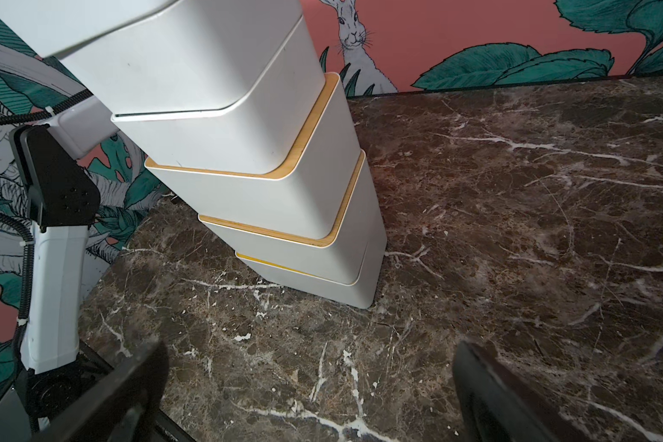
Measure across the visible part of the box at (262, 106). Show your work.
Physical size ≈ 18.5 cm
Edge pixels: (155, 162), (324, 75)
Apparent size = √((324 - 155)² + (162 - 75)²) = 190 px
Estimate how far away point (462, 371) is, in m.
0.090
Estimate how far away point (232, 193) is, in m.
0.278
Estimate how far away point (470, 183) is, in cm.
47.4
